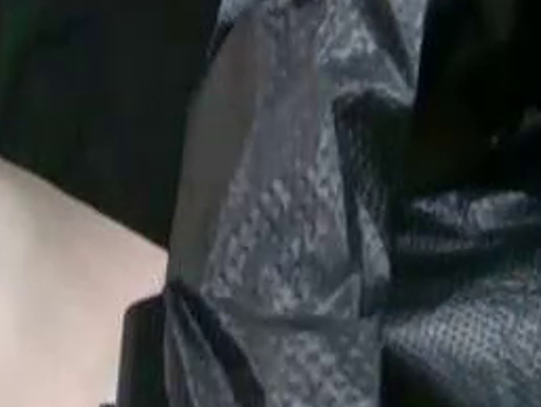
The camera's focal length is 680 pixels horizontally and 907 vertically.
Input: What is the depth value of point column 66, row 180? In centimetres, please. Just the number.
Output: 35.4
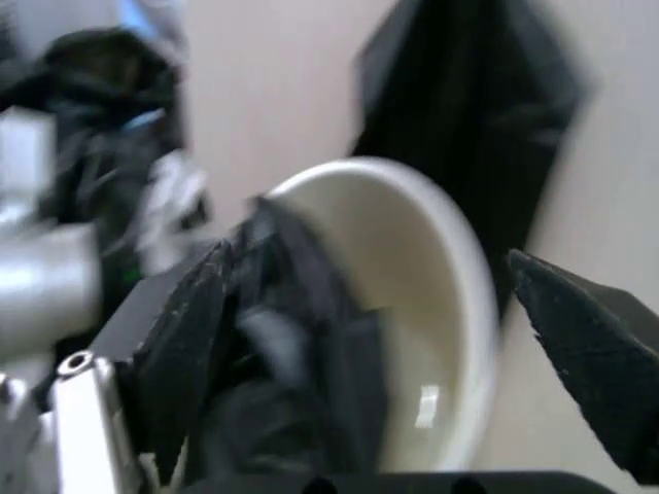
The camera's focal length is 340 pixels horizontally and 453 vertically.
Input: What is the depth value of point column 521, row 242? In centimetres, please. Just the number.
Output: 33.0
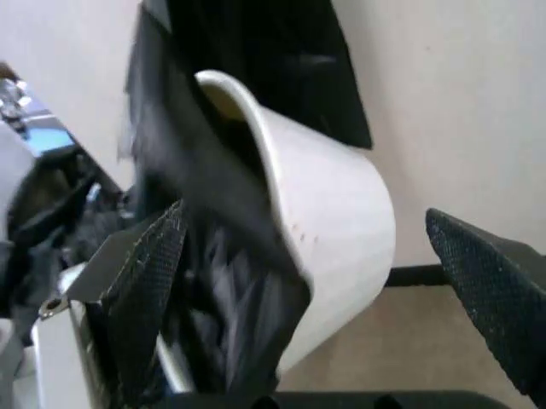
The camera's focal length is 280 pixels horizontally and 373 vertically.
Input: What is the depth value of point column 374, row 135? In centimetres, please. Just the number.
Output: 46.0
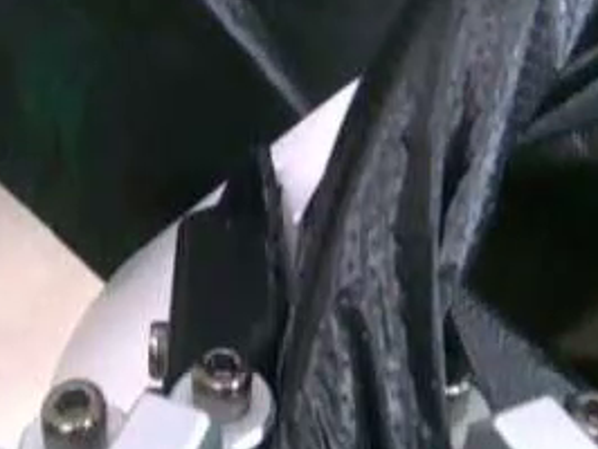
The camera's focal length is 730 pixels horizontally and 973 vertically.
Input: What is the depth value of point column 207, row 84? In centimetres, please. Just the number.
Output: 30.7
